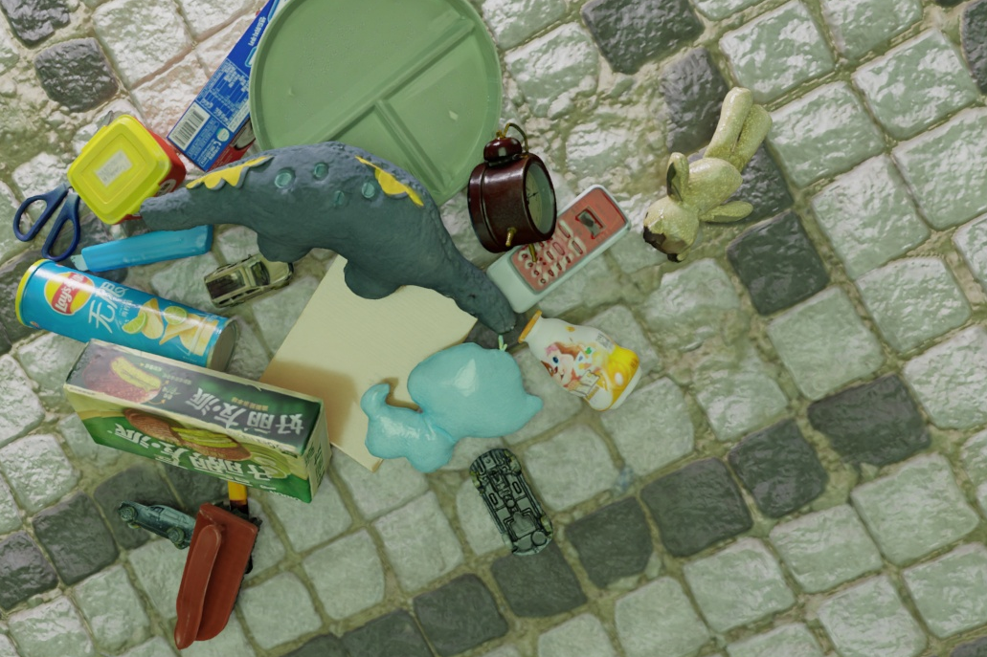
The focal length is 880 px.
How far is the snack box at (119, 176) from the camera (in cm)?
85.6
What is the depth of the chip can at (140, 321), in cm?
87.4
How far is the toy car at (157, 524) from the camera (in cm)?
90.2
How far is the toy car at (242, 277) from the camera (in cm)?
86.6
